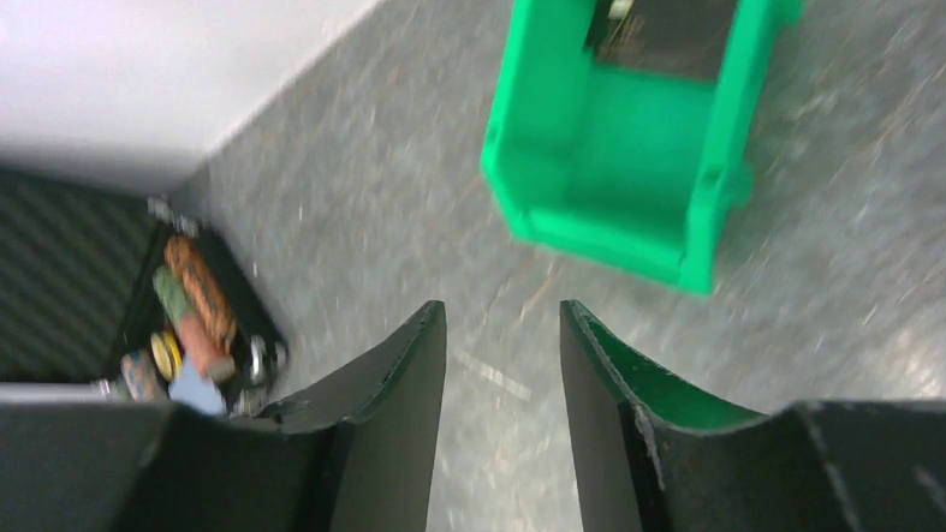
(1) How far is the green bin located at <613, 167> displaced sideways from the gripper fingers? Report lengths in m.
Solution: 0.065 m to the right, roughly.
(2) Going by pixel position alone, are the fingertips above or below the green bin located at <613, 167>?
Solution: The fingertips appear below the green bin located at <613, 167> in the picture.
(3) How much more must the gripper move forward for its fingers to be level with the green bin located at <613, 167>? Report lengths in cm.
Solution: The green bin located at <613, 167>: 15.4 cm.
